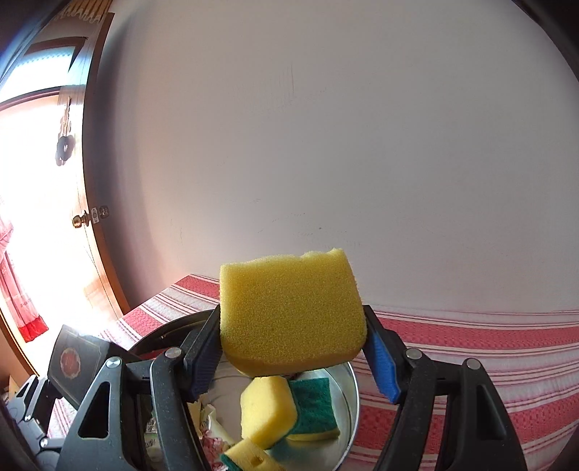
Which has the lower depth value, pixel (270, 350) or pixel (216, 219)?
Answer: Going with pixel (270, 350).
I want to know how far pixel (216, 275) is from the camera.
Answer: About 49.6 centimetres.
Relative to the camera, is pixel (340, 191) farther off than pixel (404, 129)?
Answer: Yes
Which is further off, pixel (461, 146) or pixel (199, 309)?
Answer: Pixel (199, 309) is deeper.
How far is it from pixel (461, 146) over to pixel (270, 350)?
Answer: ~33.5 centimetres
